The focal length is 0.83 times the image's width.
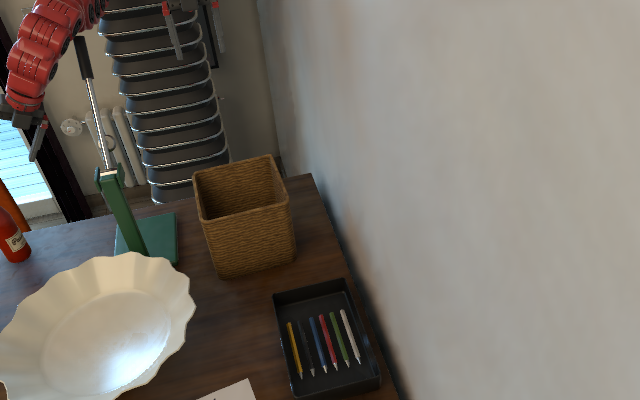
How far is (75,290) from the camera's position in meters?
1.171

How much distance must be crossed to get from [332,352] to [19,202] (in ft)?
7.344

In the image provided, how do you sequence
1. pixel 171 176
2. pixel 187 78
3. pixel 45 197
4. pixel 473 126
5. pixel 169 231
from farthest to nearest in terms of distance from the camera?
pixel 45 197 → pixel 171 176 → pixel 187 78 → pixel 169 231 → pixel 473 126

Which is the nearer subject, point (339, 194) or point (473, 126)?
point (473, 126)

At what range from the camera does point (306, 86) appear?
1454 mm

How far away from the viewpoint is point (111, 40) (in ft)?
5.789

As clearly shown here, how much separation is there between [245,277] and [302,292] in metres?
0.169

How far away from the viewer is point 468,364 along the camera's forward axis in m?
0.654

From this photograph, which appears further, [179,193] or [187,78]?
[179,193]

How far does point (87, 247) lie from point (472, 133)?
1.194m

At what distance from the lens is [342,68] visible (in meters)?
0.982

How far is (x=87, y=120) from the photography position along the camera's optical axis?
7.817 feet

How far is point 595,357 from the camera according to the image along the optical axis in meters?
0.385

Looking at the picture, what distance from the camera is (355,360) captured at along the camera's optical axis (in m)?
1.079

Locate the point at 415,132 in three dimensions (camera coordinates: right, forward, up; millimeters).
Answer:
(119, 663, 84)

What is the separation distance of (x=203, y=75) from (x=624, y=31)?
1.756 meters

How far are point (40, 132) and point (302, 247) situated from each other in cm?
65.0

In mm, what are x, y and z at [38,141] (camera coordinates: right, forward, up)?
(-619, 1172, 129)

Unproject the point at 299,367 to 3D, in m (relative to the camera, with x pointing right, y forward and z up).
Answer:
(-0.041, 1.064, -0.334)

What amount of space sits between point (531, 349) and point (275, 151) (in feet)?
8.020

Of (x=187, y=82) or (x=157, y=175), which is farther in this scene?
(x=157, y=175)

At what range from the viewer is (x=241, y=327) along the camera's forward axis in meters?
1.168

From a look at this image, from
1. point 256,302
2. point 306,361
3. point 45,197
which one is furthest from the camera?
point 45,197
